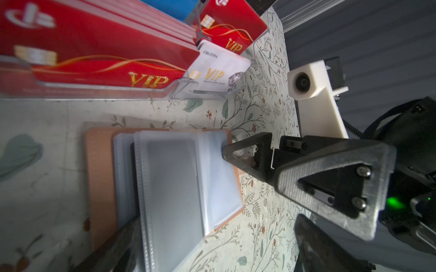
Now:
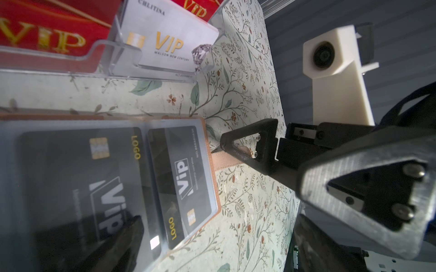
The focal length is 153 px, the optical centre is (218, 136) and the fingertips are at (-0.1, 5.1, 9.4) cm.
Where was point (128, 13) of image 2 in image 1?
[195, 60]
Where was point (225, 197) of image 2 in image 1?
[245, 199]
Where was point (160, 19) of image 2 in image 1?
[213, 60]
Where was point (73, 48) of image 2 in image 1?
[159, 84]
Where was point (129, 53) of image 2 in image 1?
[190, 84]
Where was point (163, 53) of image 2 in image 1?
[209, 81]
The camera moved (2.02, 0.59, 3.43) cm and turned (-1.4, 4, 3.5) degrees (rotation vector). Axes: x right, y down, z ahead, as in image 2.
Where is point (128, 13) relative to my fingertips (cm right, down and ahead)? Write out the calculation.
Same point in image 1: (195, 60)
Lens distortion: small
Without the rotation = (195, 60) rotated by (1.4, -4, -3.5) degrees = (179, 56)
Parallax in x = 179 - 128 = 51 px
Pixels from centre = 179 - 218 = -39 px
Depth = (focal length * move right - pixels from centre * move ahead) / parallax = (153 * 2.02 - (-39) * 3.43) / 51 = (309.06 - (-133.77)) / 51 = 442.83 / 51 = 8.7 cm
Right of the camera ≈ -5.1 cm
Down from the camera ≈ -6.5 cm
Offset = (right, down, depth) - fingertips = (-5.1, -6.5, 8.7) - (-0.1, 5.1, 9.4) = (-5.0, -11.6, -0.7) cm
Between the fingers? no
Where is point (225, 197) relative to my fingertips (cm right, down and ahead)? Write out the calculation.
Same point in image 1: (245, 199)
Lens distortion: small
Without the rotation = (245, 199) rotated by (1.4, -4, -3.5) degrees = (237, 193)
Parallax in x = 237 - 225 = 12 px
Pixels from centre = 237 - 218 = 19 px
Depth = (focal length * move right - pixels from centre * move ahead) / parallax = (153 * 2.02 - 19 * 3.43) / 12 = (309.06 - 65.17) / 12 = 243.89 / 12 = 20.3 cm
Right of the camera ≈ 1.0 cm
Down from the camera ≈ 7.6 cm
Offset = (right, down, depth) - fingertips = (1.0, 7.6, 20.3) - (-0.1, 5.1, 9.4) = (1.1, 2.5, 10.9) cm
Between the fingers? no
